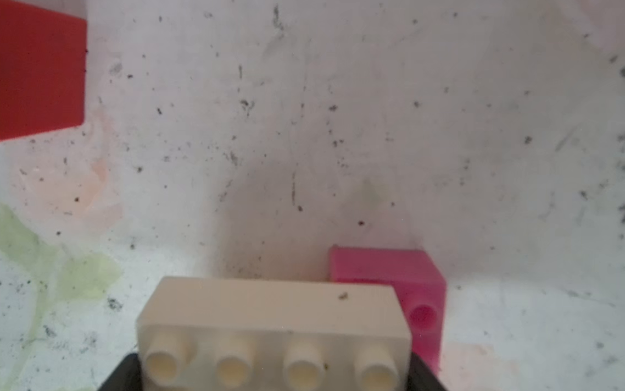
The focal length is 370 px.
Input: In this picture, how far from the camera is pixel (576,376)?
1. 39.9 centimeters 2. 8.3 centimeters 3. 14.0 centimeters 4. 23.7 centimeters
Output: 3
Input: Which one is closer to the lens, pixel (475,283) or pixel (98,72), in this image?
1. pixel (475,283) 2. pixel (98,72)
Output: 2
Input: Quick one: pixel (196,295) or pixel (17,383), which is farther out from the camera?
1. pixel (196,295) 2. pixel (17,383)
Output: 2
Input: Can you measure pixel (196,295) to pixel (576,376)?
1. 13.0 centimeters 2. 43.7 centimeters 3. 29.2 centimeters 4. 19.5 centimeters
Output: 1
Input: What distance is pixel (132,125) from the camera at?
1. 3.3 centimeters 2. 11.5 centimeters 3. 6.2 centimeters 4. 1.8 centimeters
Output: 2
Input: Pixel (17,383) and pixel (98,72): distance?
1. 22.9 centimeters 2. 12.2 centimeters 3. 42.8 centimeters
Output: 2
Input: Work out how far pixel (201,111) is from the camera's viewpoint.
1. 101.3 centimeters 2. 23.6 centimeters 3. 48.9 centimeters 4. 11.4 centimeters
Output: 4
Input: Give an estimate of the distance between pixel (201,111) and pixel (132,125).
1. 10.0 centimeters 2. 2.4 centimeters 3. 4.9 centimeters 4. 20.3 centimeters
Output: 2
